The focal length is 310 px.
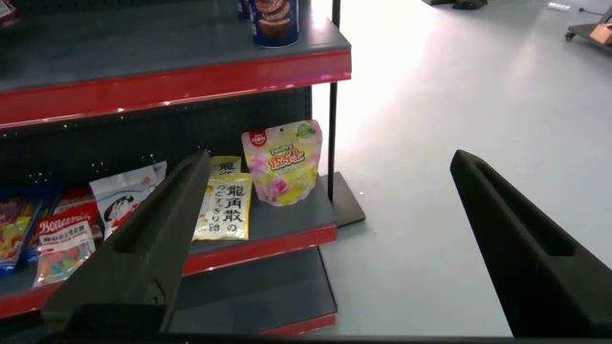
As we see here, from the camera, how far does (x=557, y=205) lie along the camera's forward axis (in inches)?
61.34

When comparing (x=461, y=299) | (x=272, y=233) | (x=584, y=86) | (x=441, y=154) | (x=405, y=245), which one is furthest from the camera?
(x=584, y=86)

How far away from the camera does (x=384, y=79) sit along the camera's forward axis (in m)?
2.363

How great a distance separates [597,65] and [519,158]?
151.2 cm

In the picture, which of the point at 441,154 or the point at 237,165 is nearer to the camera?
the point at 237,165

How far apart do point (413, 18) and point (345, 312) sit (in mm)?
2983

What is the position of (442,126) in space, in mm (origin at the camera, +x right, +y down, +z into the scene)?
(871, -290, 1991)

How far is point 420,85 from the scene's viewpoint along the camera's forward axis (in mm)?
2312

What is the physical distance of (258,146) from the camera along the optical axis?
0.677m

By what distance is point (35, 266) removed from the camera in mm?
679

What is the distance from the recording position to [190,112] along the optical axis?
0.816 meters

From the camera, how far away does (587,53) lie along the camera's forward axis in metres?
2.643

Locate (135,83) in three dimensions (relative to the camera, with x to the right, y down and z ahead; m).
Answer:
(-0.209, -0.110, 0.391)

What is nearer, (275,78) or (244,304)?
(275,78)

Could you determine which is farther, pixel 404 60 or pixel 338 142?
pixel 404 60

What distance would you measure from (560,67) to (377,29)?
59.60 inches

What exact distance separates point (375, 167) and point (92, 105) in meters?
1.487

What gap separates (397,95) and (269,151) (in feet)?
5.813

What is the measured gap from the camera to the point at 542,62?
253.6cm

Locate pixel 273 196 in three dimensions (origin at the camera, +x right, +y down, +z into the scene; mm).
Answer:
(-74, 58, 772)

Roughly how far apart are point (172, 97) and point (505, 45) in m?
3.208

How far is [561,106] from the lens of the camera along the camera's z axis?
7.039 feet

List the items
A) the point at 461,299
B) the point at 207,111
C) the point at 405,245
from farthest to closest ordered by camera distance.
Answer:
the point at 405,245, the point at 461,299, the point at 207,111
